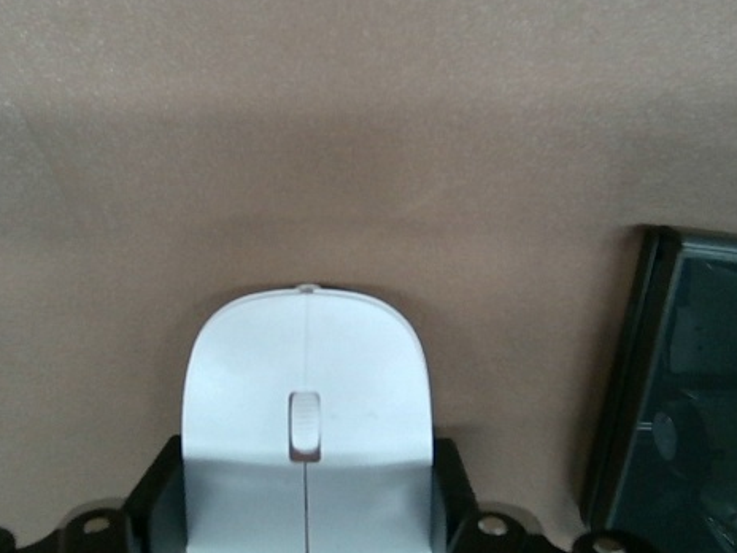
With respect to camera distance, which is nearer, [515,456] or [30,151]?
[30,151]

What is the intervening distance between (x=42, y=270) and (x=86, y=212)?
1.9 cm

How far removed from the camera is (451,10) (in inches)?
5.06

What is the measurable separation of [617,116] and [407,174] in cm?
4.7

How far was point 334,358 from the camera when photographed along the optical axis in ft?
0.450

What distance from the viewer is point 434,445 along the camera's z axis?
154 mm

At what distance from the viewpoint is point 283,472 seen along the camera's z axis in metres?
0.139

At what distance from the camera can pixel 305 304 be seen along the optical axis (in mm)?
137

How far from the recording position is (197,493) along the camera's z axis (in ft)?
0.461

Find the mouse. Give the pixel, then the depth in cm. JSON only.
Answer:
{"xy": [307, 448], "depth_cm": 13.8}

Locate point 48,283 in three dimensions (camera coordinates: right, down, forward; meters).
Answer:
(-0.077, 0.002, 0.144)

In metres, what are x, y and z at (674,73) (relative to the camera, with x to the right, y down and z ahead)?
(0.066, -0.044, 0.133)

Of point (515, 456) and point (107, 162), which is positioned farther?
point (515, 456)

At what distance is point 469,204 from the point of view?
0.459 feet

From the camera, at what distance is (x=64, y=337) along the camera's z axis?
14.8 centimetres

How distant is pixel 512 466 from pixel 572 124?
0.279 ft

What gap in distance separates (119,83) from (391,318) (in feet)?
0.260
